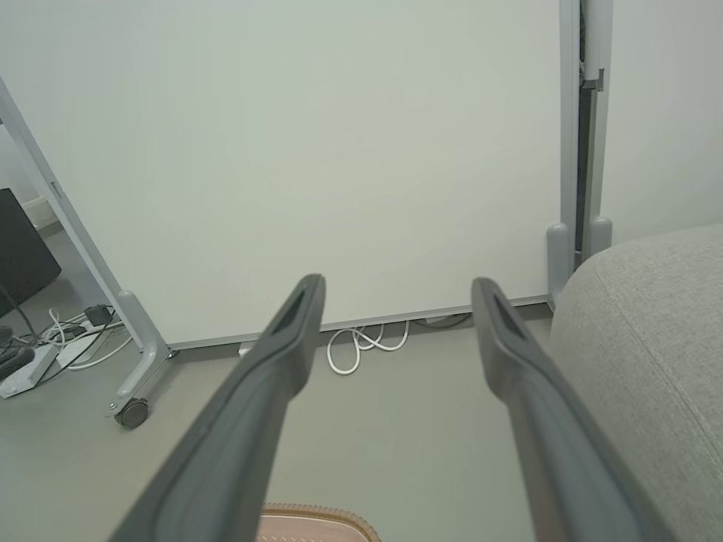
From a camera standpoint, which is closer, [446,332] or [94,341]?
[446,332]

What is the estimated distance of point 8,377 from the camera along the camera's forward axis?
3.736ft

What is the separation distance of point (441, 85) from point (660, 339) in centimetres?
49.1

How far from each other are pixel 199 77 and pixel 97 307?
0.993 m

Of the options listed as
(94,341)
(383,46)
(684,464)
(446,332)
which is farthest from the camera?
(94,341)

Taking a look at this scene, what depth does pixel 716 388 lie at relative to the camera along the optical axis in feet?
0.687

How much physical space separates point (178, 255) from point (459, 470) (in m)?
0.693

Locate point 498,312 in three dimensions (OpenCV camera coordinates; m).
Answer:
(0.034, 0.010, 0.088)

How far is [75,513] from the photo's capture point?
0.688m

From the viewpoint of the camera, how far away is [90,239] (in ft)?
2.747

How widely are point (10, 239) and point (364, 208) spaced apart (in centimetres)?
192.2

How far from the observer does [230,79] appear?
62.9 centimetres

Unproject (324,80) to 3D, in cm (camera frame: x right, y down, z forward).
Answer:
(-6.1, -31.2, 60.6)

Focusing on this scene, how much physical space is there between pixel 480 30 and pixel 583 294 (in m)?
0.430

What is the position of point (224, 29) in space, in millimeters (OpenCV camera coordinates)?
(-215, -381, 592)

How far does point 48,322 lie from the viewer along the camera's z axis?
1.514 m

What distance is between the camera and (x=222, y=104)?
25.63 inches

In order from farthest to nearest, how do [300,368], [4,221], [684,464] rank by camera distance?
[4,221], [684,464], [300,368]

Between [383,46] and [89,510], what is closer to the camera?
[383,46]

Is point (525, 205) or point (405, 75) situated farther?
point (525, 205)

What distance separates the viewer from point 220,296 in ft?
2.841

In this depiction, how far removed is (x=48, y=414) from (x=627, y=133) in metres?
1.428

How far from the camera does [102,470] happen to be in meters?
0.764
